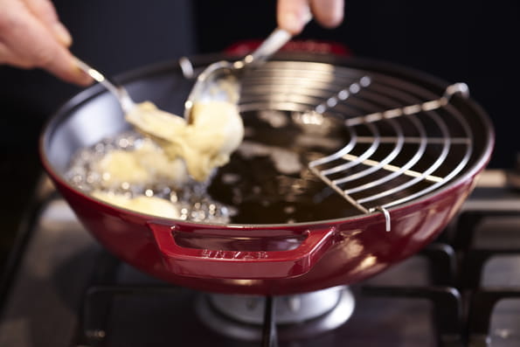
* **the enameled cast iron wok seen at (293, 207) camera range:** 0.584 meters
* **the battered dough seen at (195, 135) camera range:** 0.586 meters
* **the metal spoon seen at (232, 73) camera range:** 0.669 meters
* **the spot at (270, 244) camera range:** 0.493 meters
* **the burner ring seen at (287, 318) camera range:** 0.591 meters
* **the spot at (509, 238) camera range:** 0.676 meters
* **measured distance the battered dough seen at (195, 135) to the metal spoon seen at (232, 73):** 0.098 meters
